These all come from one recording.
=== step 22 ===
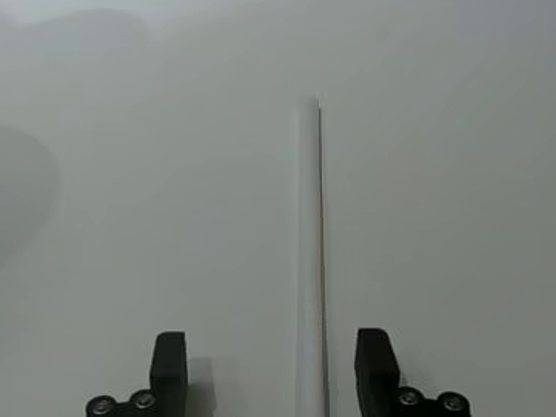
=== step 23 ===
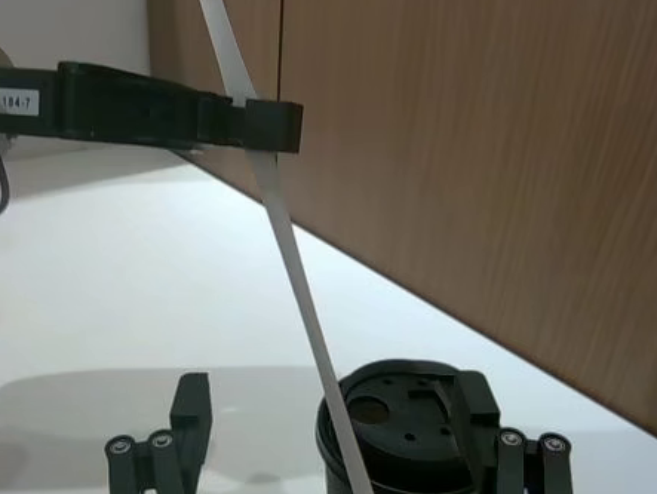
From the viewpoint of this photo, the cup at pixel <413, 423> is 268 mm away.
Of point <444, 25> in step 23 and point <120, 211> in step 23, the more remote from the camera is point <120, 211> in step 23.
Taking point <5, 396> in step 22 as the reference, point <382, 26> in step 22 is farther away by 125 mm.
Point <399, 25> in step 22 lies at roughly 299 mm from the camera.
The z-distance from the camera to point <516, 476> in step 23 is 141 mm.
